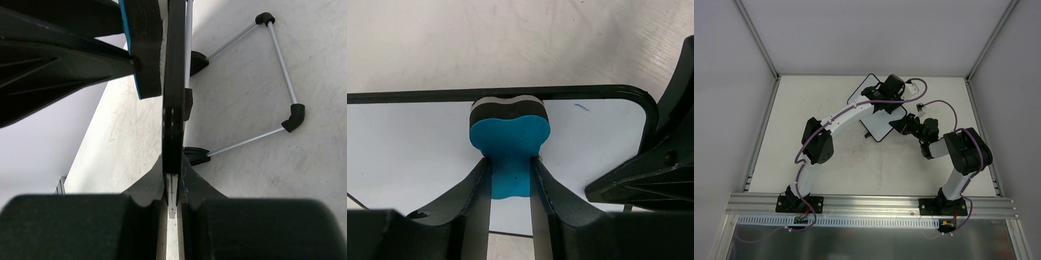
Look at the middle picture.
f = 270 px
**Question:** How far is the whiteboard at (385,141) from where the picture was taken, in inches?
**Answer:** 8.1 in or so.

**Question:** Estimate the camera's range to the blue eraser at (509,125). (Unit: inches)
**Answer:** The blue eraser at (509,125) sits about 4.9 in away.

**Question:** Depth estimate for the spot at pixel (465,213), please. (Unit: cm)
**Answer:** About 7.3 cm.

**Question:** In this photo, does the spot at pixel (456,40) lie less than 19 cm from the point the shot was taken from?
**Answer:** nope

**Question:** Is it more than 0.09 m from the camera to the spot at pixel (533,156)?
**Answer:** yep

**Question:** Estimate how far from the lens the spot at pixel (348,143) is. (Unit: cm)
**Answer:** Roughly 21.7 cm from the viewpoint.

